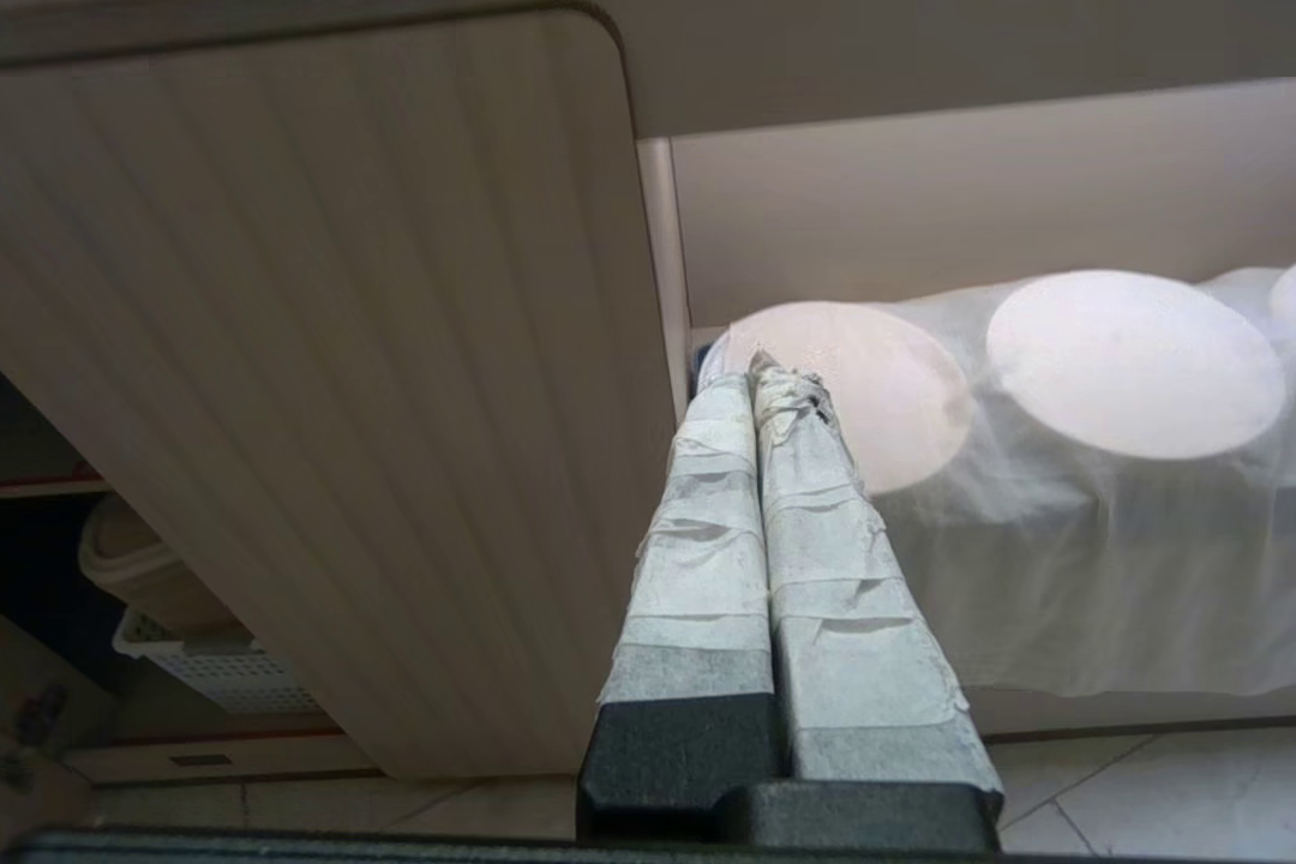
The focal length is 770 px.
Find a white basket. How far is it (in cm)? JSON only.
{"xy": [225, 667], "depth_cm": 84.4}
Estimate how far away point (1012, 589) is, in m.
0.621
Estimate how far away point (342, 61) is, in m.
0.328
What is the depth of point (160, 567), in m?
0.756
